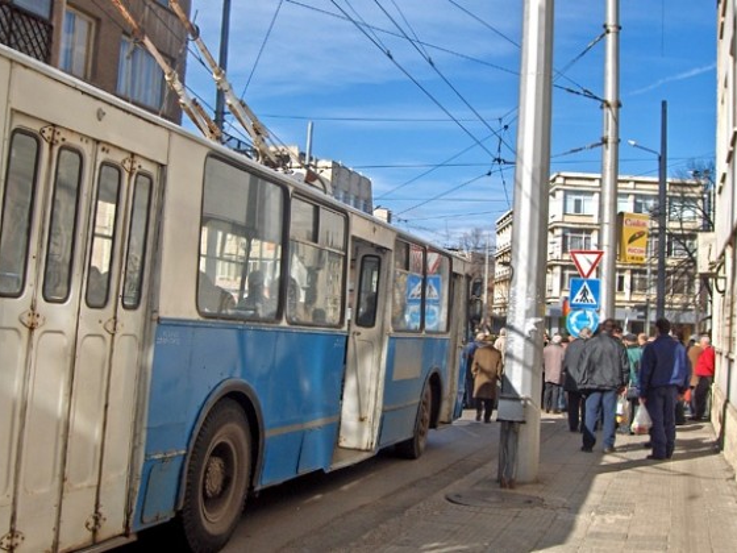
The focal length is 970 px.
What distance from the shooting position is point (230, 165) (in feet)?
23.1

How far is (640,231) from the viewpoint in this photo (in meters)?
19.0

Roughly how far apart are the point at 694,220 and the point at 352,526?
57106 mm

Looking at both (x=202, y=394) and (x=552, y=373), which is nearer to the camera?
(x=202, y=394)

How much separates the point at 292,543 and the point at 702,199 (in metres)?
49.4

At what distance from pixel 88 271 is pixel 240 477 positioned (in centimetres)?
255

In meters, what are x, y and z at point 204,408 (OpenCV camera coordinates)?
(-1.12, 0.91, 6.63)

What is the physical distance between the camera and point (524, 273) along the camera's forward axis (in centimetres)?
1019

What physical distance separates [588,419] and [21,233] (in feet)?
31.7

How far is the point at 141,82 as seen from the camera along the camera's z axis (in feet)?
74.9

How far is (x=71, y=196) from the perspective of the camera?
5.29m

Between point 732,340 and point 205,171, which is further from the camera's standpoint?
point 732,340

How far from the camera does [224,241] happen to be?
694 cm

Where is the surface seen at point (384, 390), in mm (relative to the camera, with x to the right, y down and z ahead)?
(184, 1272, 10796)

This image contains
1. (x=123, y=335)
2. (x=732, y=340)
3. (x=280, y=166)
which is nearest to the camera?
(x=123, y=335)

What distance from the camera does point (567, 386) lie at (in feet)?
51.1

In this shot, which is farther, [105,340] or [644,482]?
[644,482]

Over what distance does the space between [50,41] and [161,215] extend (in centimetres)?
1312

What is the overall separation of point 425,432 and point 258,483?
554cm

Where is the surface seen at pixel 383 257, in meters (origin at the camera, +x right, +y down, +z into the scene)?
(0.17, -0.22, 10.94)

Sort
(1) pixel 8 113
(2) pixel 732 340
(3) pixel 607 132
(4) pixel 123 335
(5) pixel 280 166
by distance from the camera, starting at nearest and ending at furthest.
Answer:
1. (1) pixel 8 113
2. (4) pixel 123 335
3. (5) pixel 280 166
4. (2) pixel 732 340
5. (3) pixel 607 132

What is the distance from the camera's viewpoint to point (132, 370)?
5.83 meters

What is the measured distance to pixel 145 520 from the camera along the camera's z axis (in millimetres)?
6033
